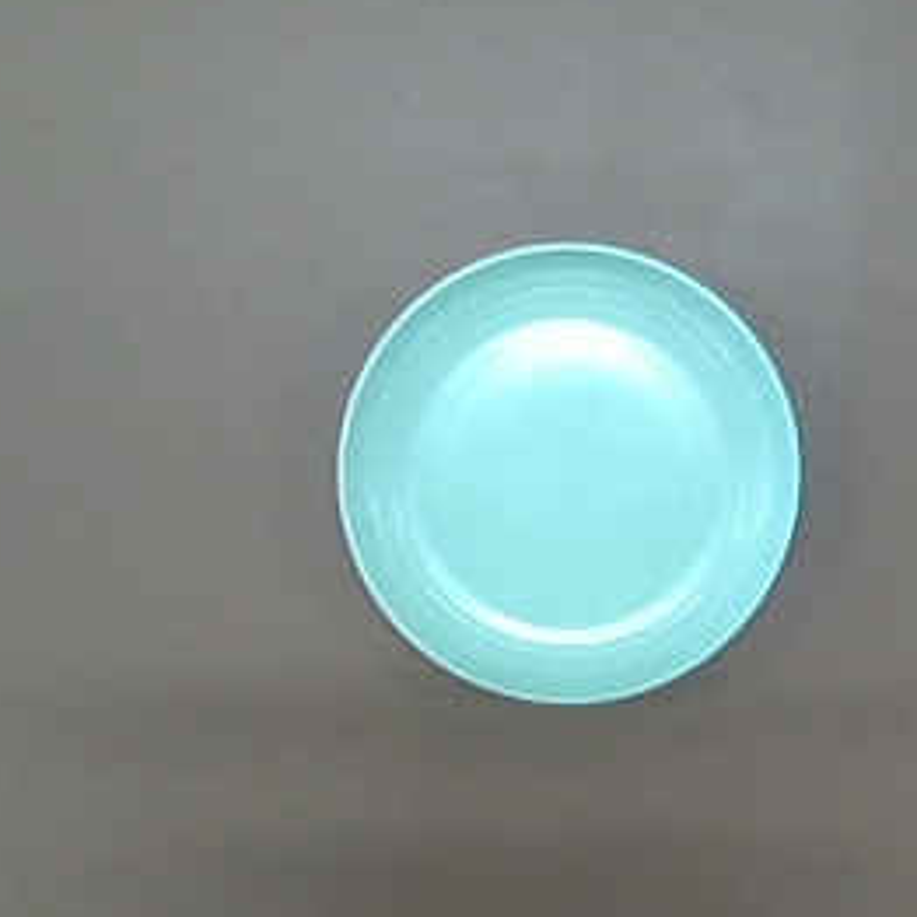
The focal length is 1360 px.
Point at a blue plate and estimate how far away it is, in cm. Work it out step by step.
Location: (568, 446)
Edge pixels: (568, 243), (568, 701)
Span in the image = 701 - 243 = 458 px
Physical span ≈ 19.7 cm
Distance from the camera = focal length * physical span / span in the image = 1360 * 19.7 / 458 = 58.5 cm
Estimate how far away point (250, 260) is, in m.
0.592
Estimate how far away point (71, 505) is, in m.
0.608
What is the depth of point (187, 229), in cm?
59.0
